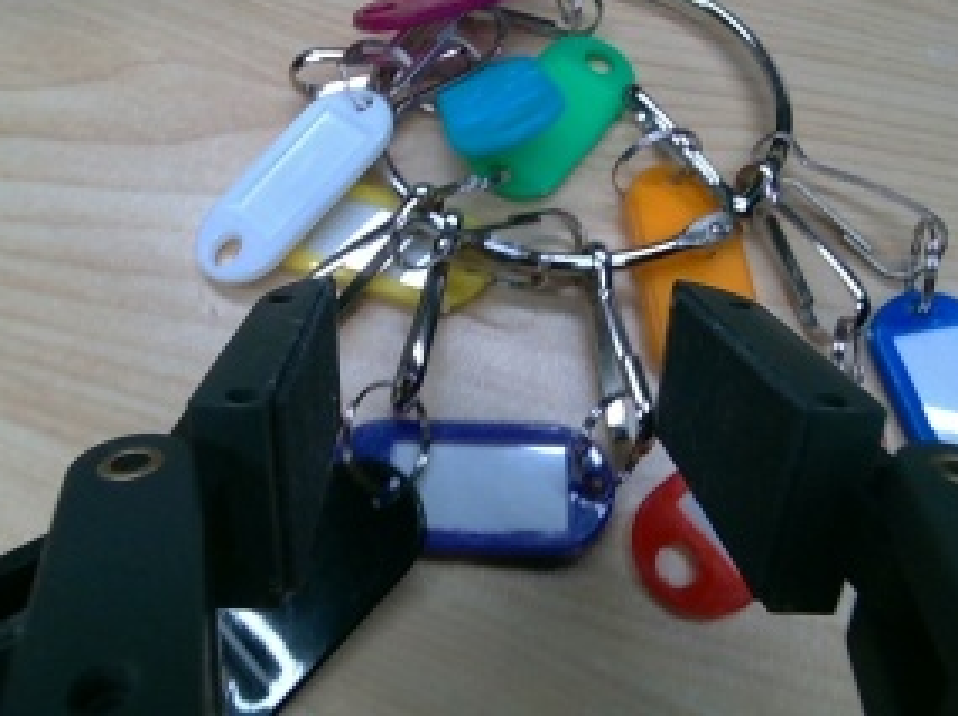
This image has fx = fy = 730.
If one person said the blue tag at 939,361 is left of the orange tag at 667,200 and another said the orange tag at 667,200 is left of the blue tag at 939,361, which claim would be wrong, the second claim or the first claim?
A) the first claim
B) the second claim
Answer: A
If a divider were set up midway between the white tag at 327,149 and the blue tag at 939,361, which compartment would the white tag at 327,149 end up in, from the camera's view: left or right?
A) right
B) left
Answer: B
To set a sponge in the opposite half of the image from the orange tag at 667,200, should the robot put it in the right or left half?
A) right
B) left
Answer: B
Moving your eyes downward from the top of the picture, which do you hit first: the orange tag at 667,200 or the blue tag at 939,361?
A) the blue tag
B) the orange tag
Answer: B
